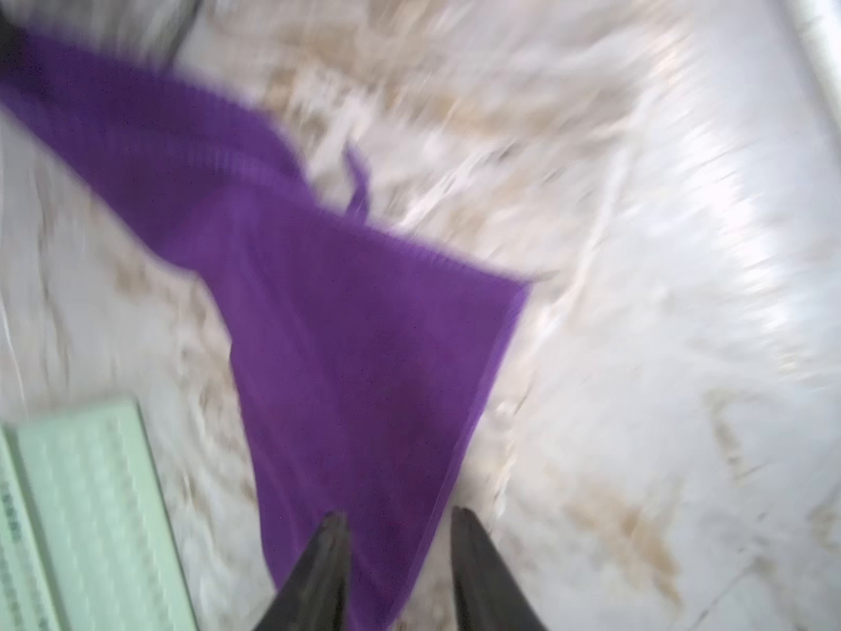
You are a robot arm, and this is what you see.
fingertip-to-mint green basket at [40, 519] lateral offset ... 228 millimetres to the left
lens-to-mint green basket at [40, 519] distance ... 221 millimetres
